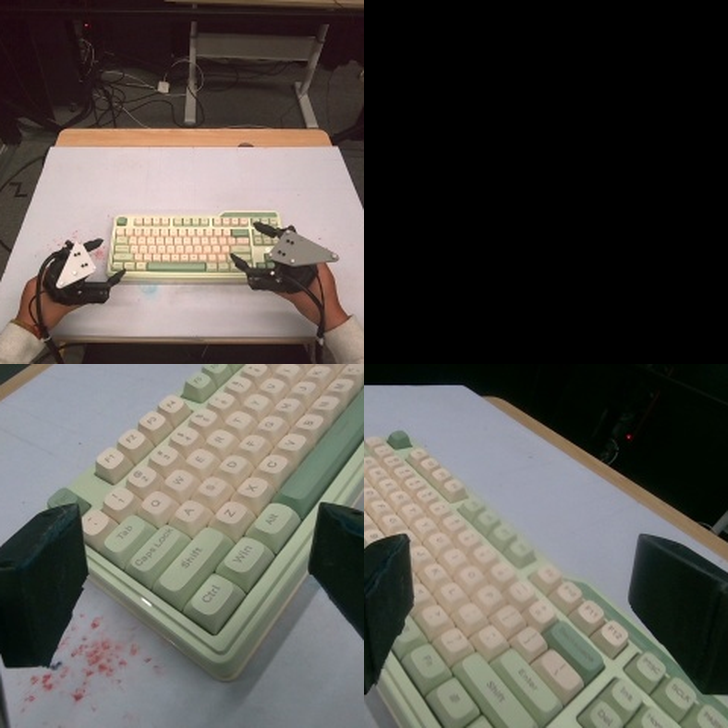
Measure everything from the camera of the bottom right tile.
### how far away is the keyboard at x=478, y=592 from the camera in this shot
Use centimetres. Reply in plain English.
In camera coordinates, the keyboard at x=478, y=592 has a depth of 20.5 cm.

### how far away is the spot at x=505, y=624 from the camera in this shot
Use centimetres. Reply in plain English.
In camera coordinates, the spot at x=505, y=624 has a depth of 19.5 cm.

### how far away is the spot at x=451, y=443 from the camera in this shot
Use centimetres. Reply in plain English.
In camera coordinates, the spot at x=451, y=443 has a depth of 41.4 cm.

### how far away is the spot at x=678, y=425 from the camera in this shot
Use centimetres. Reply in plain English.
In camera coordinates, the spot at x=678, y=425 has a depth of 174.2 cm.

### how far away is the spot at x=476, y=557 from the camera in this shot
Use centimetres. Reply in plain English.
In camera coordinates, the spot at x=476, y=557 has a depth of 22.4 cm.

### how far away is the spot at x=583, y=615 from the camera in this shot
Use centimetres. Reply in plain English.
In camera coordinates, the spot at x=583, y=615 has a depth of 21.5 cm.

